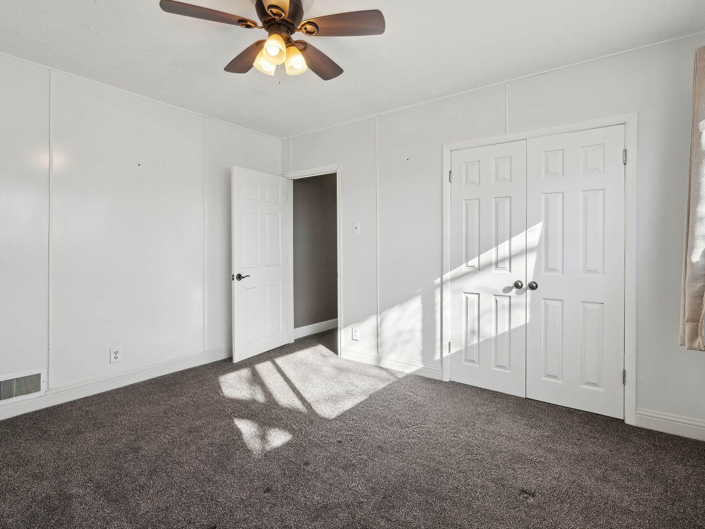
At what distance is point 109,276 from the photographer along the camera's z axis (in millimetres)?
3148

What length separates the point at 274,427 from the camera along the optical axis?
247cm

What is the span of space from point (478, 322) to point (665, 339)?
4.04 ft

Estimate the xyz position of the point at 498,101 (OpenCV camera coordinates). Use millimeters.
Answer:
(1201, -1333, 2985)

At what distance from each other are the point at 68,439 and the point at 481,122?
149 inches

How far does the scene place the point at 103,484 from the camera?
1.89 meters

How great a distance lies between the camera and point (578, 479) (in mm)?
1888

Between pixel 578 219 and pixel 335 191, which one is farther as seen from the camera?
pixel 335 191

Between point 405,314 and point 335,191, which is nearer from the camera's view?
point 405,314

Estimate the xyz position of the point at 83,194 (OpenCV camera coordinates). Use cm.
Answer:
(-218, -56, 299)

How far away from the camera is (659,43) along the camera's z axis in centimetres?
236

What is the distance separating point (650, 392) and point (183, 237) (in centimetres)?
403

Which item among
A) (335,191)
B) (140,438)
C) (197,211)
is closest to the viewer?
(140,438)

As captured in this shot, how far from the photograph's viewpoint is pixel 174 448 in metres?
2.23

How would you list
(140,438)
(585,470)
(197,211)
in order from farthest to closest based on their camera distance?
(197,211) > (140,438) > (585,470)

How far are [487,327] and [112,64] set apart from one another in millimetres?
3574

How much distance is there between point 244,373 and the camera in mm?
3546

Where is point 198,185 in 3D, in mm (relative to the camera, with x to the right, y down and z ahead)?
(-1579, -812, 3769)

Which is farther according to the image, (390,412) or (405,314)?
(405,314)

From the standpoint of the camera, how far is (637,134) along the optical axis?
2.43 m

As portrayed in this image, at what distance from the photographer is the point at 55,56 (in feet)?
8.67

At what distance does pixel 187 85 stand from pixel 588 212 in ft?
10.8

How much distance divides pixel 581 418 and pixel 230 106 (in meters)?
3.92
